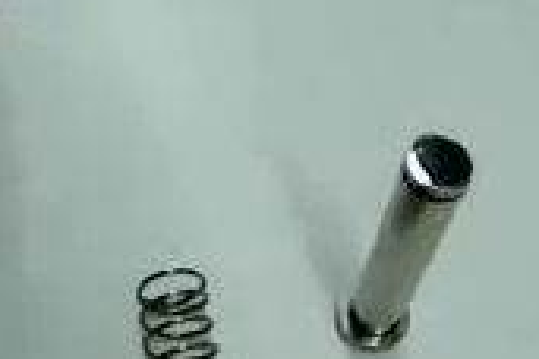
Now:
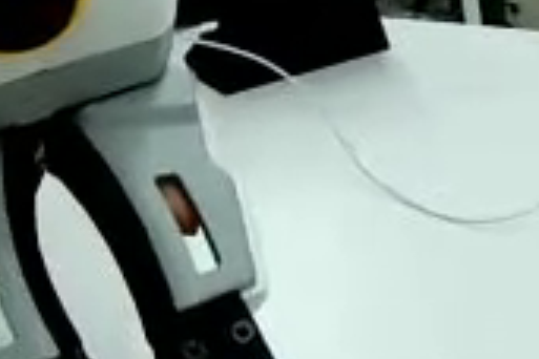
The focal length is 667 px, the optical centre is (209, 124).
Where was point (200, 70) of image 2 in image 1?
out of view
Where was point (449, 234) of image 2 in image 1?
out of view
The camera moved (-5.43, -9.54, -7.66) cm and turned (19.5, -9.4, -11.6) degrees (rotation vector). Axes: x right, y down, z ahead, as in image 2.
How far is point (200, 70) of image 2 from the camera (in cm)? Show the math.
In image 1: out of view, so can't triangulate
Depth by eye ~ 60.7 cm
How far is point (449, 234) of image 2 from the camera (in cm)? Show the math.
In image 1: out of view, so can't triangulate
Depth by eye ~ 41.8 cm
